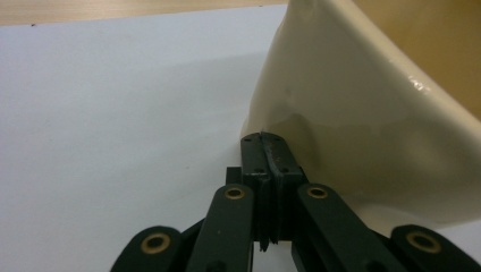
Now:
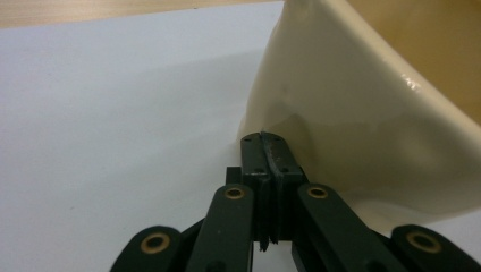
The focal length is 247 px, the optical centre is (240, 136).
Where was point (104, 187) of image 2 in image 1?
[210, 153]
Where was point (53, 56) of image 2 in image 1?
[149, 42]
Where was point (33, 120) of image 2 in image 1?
[143, 95]
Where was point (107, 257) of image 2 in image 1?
hidden
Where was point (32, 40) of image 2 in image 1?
[130, 28]
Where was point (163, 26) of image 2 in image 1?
[235, 21]
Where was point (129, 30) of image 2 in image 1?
[207, 22]
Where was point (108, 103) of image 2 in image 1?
[200, 84]
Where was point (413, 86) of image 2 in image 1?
moved
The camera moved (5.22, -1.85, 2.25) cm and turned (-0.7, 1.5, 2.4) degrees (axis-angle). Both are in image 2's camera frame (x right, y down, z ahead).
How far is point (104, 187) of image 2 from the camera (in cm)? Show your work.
In image 1: (210, 153)
Lens distortion: small
Without the rotation = (210, 153) rotated by (0.7, -1.5, -2.4) degrees = (204, 151)
Parallax in x = 204 - 104 = 100 px
Pixels from centre = 204 - 240 = -36 px
Depth = (focal length × move right - pixels from centre × move ahead) / parallax = (247 × 5.22 - (-36) × 2.25) / 100 = (1289.34 - (-81)) / 100 = 1370.34 / 100 = 13.7 cm
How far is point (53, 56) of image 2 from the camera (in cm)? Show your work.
In image 1: (149, 42)
Lens distortion: small
Without the rotation = (149, 42) rotated by (0.7, -1.5, -2.4) degrees = (137, 42)
Parallax in x = 137 - 53 = 84 px
Pixels from centre = 137 - 240 = -103 px
Depth = (focal length × move right - pixels from centre × move ahead) / parallax = (247 × 5.22 - (-103) × 2.25) / 84 = (1289.34 - (-231.75)) / 84 = 1521.09 / 84 = 18.1 cm
